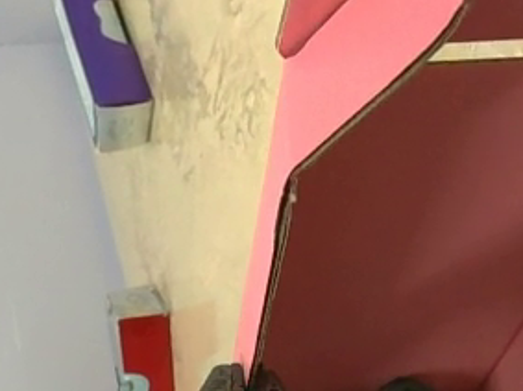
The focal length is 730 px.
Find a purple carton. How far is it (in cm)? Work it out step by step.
Pixel: (108, 71)
Endpoints: (66, 43), (124, 25)
Apparent size = √((124 - 66)² + (43 - 25)²) = 61 px
Actual size ≈ 4.3 cm
Distance from the camera = focal length × actual size / apparent size = 730 × 4.3 / 61 = 51.5 cm
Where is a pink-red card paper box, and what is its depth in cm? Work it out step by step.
Pixel: (137, 307)
Endpoints: (119, 375), (172, 369)
Apparent size = √((172 - 119)² + (375 - 369)²) = 53 px
Actual size ≈ 4.4 cm
Distance from the camera = focal length × actual size / apparent size = 730 × 4.4 / 53 = 60.6 cm
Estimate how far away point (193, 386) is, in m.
0.55
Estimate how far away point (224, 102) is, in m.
0.37
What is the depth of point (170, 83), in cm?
45.2
